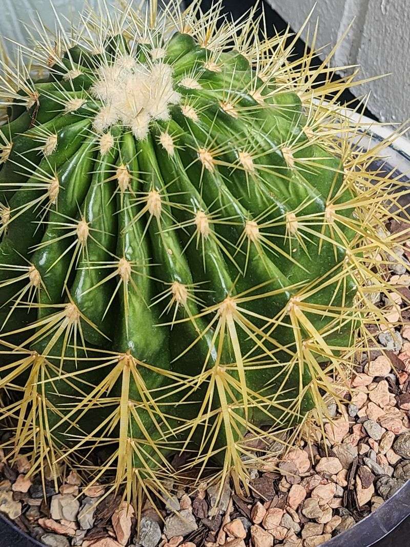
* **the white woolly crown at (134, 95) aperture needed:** 5.0 centimeters.
